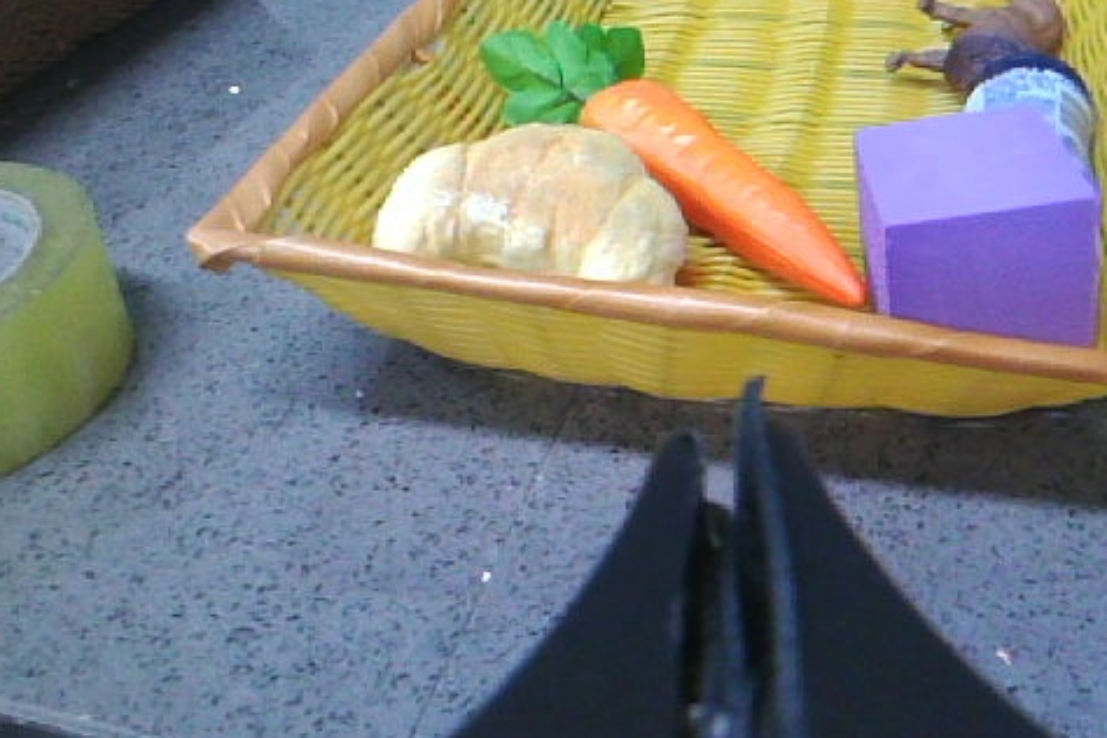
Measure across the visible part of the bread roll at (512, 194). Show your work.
Real span ≈ 9.2 cm
Endpoints: (394, 182), (679, 212)
Apparent span = sqrt((679 - 394)^2 + (212 - 182)^2) = 287 px
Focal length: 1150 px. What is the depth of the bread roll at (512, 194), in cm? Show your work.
Distance = focal length * real span / apparent span = 1150 * 9.2 / 287 = 36.9 cm
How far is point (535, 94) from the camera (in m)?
0.45
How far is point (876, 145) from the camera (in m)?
0.36
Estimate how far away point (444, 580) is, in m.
0.31
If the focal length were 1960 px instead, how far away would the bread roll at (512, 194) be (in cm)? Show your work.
Distance = focal length * real span / apparent span = 1960 * 9.2 / 287 = 62.8 cm
